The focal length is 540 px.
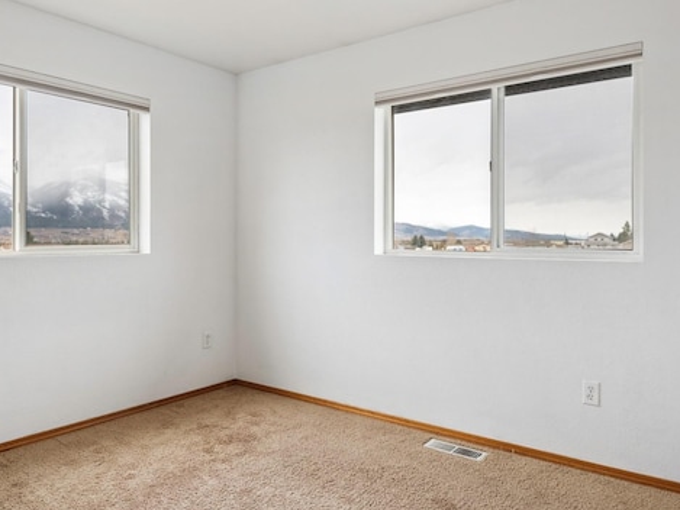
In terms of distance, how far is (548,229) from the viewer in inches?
120

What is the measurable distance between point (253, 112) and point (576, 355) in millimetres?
2880

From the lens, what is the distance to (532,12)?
2.93 metres

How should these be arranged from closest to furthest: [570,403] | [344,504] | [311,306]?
[344,504]
[570,403]
[311,306]

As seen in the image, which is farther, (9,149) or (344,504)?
(9,149)

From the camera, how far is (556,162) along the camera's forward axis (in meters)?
3.00

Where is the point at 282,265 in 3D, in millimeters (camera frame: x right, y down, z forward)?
(-442, 81, 4055)

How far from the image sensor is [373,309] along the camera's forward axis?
359 centimetres

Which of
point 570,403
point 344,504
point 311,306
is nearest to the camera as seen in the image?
point 344,504

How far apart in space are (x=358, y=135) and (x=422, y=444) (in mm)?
1998

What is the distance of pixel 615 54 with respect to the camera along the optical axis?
271cm

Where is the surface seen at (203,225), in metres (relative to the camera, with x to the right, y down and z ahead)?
(-1.05, -0.23, 4.08)

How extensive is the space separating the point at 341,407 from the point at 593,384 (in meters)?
1.63

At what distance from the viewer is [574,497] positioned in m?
2.52

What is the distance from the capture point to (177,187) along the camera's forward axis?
12.7ft

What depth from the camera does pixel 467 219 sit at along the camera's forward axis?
333 centimetres

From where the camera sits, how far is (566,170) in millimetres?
2976

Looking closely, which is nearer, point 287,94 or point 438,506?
point 438,506

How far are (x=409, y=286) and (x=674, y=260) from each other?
1.43 meters

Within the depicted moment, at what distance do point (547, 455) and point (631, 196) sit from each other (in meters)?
1.44

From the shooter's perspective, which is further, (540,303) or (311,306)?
(311,306)

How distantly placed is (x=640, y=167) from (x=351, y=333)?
6.51 feet

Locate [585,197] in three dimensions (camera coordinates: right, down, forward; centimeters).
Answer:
(132, -31, 293)
